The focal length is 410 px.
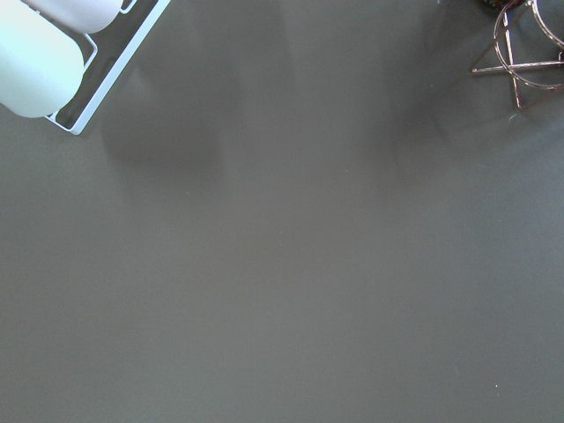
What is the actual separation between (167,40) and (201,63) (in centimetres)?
4.2

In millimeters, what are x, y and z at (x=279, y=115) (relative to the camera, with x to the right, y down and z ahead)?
(-3, -97, 401)

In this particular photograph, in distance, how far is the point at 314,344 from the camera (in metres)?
0.378

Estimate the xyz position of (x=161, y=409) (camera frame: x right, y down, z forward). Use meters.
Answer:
(-0.111, 0.181, 0.378)

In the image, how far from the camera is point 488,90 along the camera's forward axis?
1.295ft

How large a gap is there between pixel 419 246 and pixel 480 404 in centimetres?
15.1

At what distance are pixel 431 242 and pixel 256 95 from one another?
0.219m

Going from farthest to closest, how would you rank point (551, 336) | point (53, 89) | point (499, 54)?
point (499, 54), point (551, 336), point (53, 89)

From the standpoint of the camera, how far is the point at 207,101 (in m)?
0.405

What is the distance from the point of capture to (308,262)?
386 mm

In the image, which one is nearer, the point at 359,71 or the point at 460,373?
the point at 460,373

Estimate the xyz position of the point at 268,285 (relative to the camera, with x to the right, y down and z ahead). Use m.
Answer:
(-0.013, 0.068, 0.385)

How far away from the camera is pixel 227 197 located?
39.5 centimetres

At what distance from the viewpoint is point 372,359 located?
37.5cm

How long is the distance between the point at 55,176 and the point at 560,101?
0.495 meters

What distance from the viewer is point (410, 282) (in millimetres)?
380

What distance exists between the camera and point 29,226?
0.400 metres

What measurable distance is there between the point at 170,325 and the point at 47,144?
0.716 feet

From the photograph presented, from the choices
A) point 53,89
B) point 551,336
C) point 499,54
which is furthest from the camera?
point 499,54

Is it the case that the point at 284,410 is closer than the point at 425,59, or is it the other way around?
the point at 284,410

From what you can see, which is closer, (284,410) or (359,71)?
(284,410)

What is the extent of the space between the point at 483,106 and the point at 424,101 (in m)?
0.056

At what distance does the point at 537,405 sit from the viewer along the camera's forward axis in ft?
1.198
